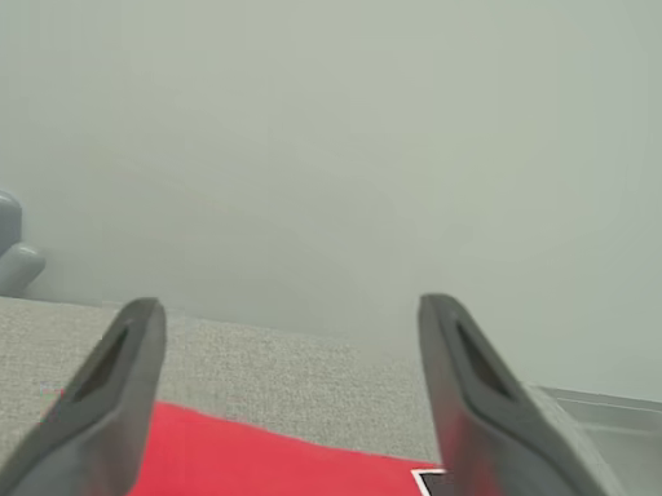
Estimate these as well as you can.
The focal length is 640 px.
<question>Would you say pixel [621, 14] or pixel [405, 277] is farther from the camera? Format: JSON</question>
<answer>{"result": "pixel [405, 277]"}</answer>
<question>Less than 93 cm between the lens and pixel [657, 124]? Format: JSON</question>
<answer>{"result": true}</answer>
<question>Which one is deeper in the image, pixel [519, 132] or pixel [566, 314]? Format: JSON</question>
<answer>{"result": "pixel [566, 314]"}</answer>
<question>Distance of pixel [414, 84] from the lens? Give it in centimeters. Format: JSON</question>
<answer>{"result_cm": 62.6}</answer>
<question>Please report the distance between the lens and pixel [573, 392]. Give it in centimeters. Format: JSON</question>
<answer>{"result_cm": 92.9}</answer>
<question>From pixel [414, 84], how far is pixel [566, 314]? Give it in centimeters. Format: JSON</question>
<answer>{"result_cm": 39.2}</answer>
